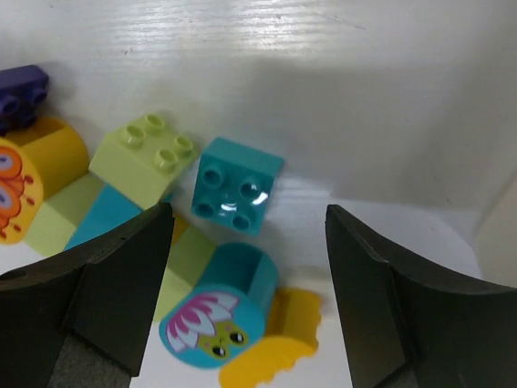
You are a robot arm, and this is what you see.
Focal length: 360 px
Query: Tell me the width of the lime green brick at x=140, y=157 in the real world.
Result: 0.032 m
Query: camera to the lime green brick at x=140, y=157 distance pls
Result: 0.141 m
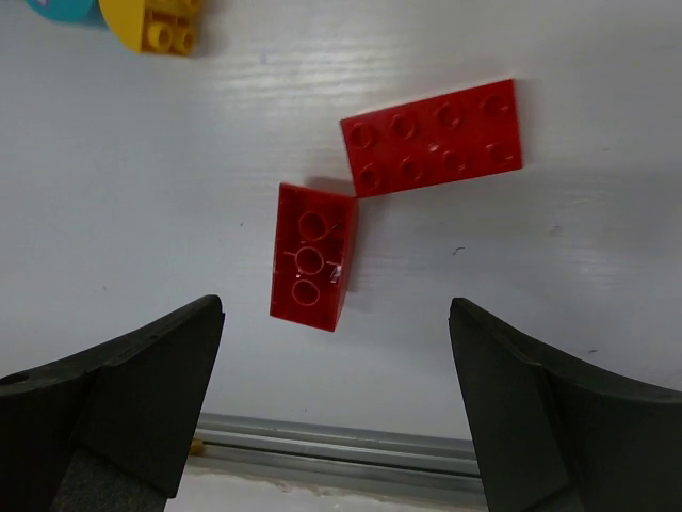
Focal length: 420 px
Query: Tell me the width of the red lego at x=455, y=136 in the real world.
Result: 0.031 m
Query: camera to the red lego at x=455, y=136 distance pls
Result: 0.150 m
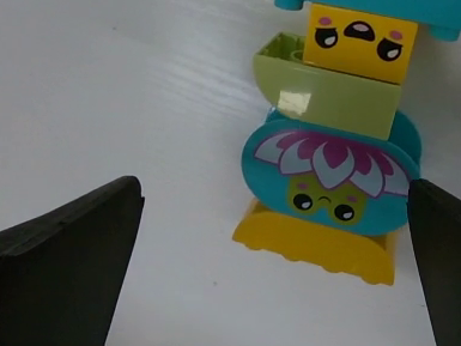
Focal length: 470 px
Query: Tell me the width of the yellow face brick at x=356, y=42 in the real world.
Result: 0.018 m
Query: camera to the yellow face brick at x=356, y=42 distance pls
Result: 0.140 m
